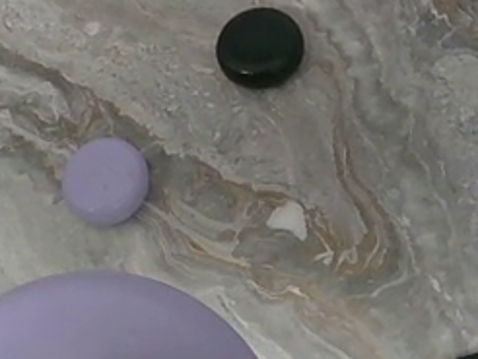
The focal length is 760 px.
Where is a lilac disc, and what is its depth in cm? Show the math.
Pixel: (105, 183)
Endpoints: (75, 212), (137, 151)
Apparent size = √((137 − 75)² + (212 − 151)²) = 87 px
Physical size ≈ 4.8 cm
Depth = focal length × physical size ÷ apparent size = 760 × 4.8 ÷ 87 = 41.9 cm
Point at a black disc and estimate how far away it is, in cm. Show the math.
Pixel: (261, 47)
Endpoints: (216, 48), (304, 48)
Apparent size = 304 − 216 = 88 px
Physical size ≈ 4.8 cm
Depth = focal length × physical size ÷ apparent size = 760 × 4.8 ÷ 88 = 41.5 cm
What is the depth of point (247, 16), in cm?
43.1
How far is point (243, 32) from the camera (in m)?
0.428
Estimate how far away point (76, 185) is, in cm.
42.0
